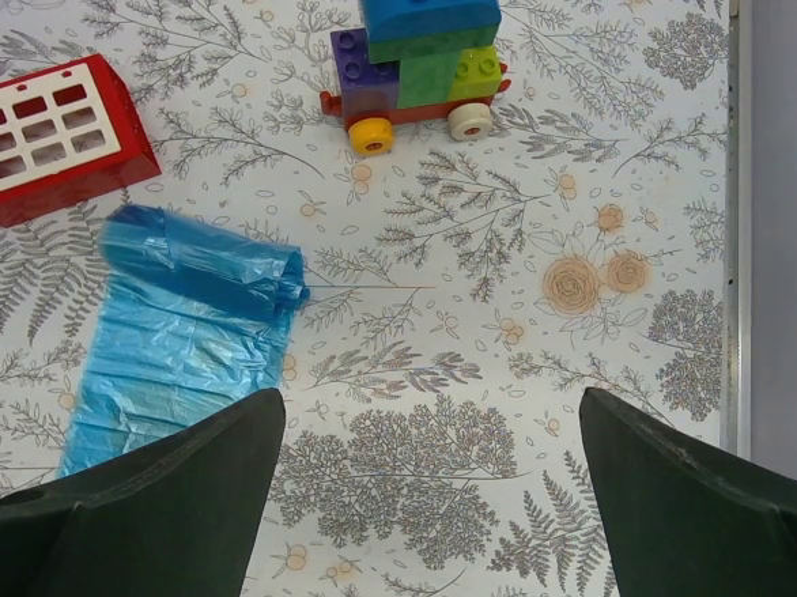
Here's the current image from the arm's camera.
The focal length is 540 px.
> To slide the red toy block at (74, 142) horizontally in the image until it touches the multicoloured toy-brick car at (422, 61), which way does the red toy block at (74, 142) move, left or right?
right
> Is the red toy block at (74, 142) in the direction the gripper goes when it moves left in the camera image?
yes
